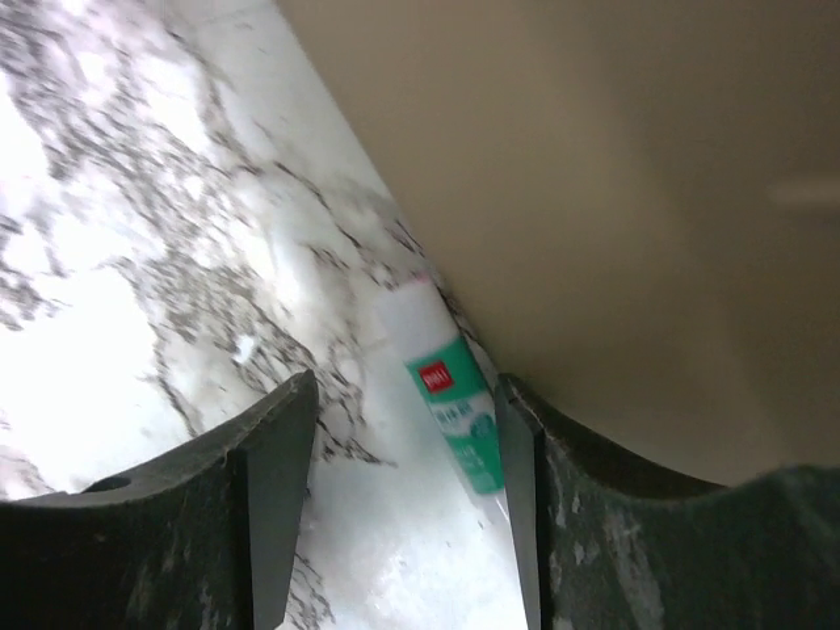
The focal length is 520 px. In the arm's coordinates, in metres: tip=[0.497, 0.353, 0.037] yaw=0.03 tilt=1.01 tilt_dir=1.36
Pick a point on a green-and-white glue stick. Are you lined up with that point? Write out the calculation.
Green-and-white glue stick: pixel (424, 334)
Where the gripper would land if lowered straight down: (387, 384)
Gap right in the picture ≈ 0.006 m
Gap up in the picture ≈ 0.015 m
Picture right, in the arm's axes = (cos(yaw), sin(yaw)) = (cos(0.03), sin(0.03)) = (1.000, 0.030)
Picture up, in the arm's axes = (-sin(yaw), cos(yaw)) = (-0.030, 1.000)
Move = gap right * picture right + gap up * picture up = 0.006 * (1.000, 0.030) + 0.015 * (-0.030, 1.000) = (0.006, 0.015) m
Goal = tip + move = (0.497, 0.353) + (0.006, 0.015) = (0.503, 0.368) m
Distance to move = sqrt(0.006^2 + 0.015^2) = 0.016 m
Lined up (within 0.02 m)? 0.016 < 0.02, so yes
